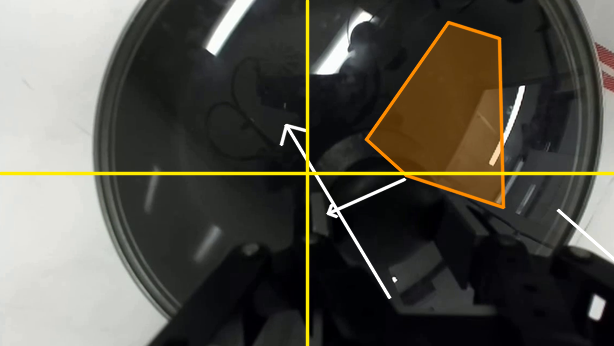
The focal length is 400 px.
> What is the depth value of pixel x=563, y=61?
approximately 20.3 cm
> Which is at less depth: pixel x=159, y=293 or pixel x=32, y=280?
pixel x=159, y=293
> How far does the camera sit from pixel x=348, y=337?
approximately 8.5 cm
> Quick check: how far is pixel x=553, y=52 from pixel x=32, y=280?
approximately 39.1 cm
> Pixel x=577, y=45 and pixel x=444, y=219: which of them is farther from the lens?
pixel x=577, y=45
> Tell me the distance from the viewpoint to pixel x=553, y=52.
approximately 20.5 cm
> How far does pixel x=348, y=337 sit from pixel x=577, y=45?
approximately 19.2 cm
